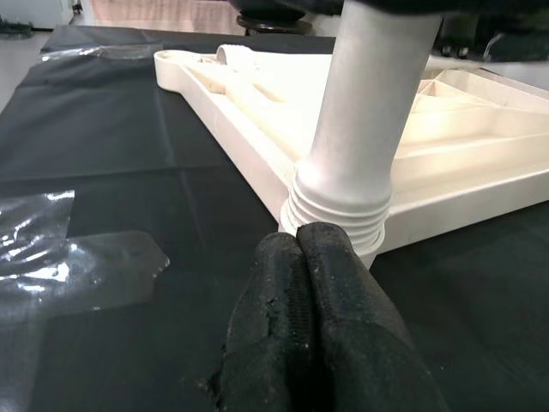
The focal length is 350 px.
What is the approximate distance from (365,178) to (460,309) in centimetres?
9.8

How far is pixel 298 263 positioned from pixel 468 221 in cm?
20.2

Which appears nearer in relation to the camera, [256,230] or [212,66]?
[256,230]

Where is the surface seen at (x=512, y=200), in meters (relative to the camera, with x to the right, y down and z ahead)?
(0.165, -0.004, 0.247)

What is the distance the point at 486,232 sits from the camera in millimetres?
244

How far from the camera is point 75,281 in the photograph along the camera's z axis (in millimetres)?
171

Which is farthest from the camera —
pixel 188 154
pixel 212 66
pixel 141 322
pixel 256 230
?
pixel 212 66

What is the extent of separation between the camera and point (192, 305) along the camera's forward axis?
0.170 metres

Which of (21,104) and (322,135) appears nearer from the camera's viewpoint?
(322,135)

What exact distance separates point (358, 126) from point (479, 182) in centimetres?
17.9

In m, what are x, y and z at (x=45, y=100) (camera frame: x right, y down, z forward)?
(-0.219, -0.099, 0.327)

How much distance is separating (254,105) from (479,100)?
0.272 m

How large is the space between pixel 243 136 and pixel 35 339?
0.516 ft

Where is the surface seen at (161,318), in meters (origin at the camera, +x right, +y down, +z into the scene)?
(-0.054, 0.052, 0.162)

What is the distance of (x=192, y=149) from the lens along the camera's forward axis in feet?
0.952

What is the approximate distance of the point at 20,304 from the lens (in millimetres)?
158

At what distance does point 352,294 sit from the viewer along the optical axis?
6.3 centimetres

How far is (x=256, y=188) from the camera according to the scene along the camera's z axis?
23.3 centimetres

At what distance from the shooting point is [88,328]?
153 mm

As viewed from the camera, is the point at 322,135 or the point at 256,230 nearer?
the point at 322,135

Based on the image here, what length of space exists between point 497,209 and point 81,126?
33.1 cm

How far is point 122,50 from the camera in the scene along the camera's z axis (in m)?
0.496

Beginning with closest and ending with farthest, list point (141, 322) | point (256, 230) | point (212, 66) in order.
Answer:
point (141, 322) → point (256, 230) → point (212, 66)
